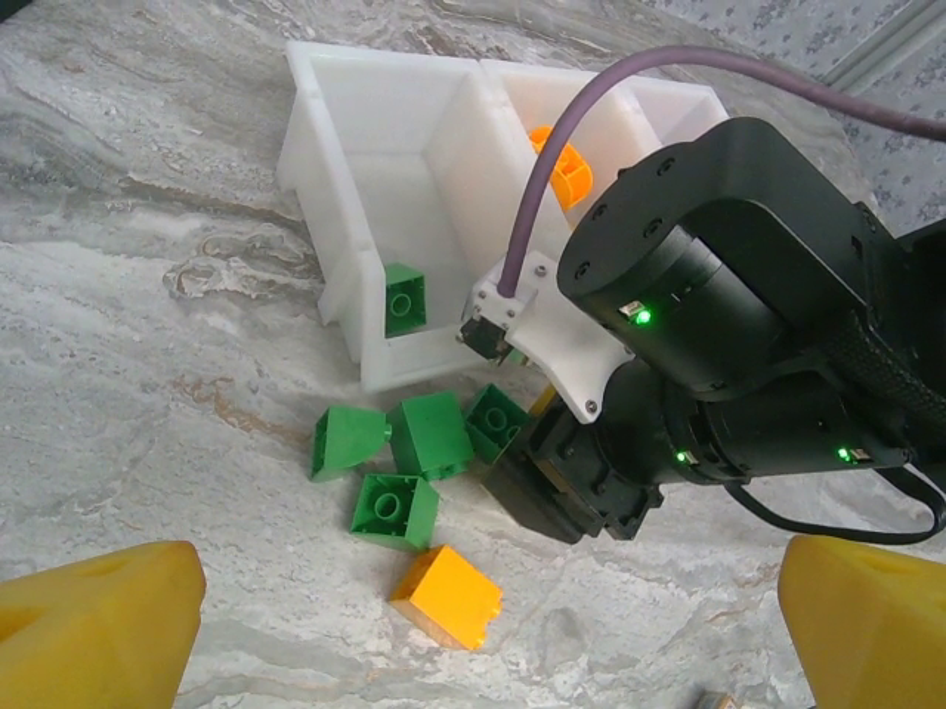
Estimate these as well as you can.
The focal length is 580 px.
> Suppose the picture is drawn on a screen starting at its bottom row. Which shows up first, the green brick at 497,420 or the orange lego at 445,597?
the orange lego
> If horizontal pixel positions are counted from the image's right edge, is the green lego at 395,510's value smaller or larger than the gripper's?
larger
